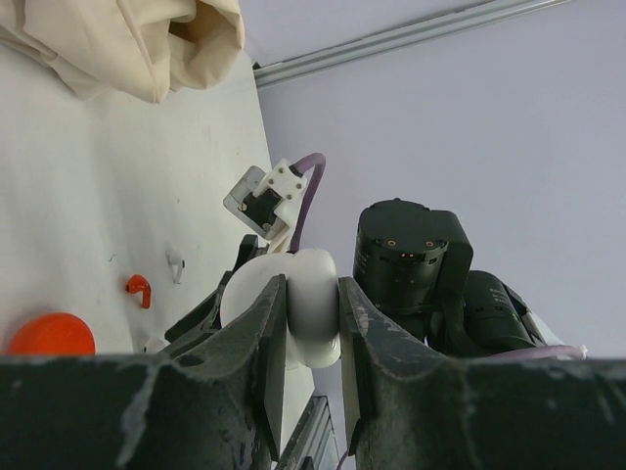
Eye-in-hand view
Operator: The white case seen at (313,328): more than 8 centimeters from the lens or not?
Robot: yep
Operator: Give an estimate of the distance between the spot at (108,308) and the spot at (488,42). [centimetres]
Robot: about 83.5 centimeters
Operator: depth from camera for the spot at (294,332)
[centimetres]
Robot: about 14.2 centimeters
Operator: How far does the camera sit from the spot at (488,42) in centimetres?
Robot: about 77.3 centimeters
Operator: How far is the spot at (387,441) from me, looking through this camera in centimetres?
Robot: about 6.2 centimeters
Operator: Which sits in front relative to the camera, the spot at (286,345) or the spot at (108,308)?
Robot: the spot at (286,345)
Operator: Based on this photo, what's the distance between the spot at (484,175) and the white case seen at (313,328) in centimetres?
Robot: about 74.2 centimeters
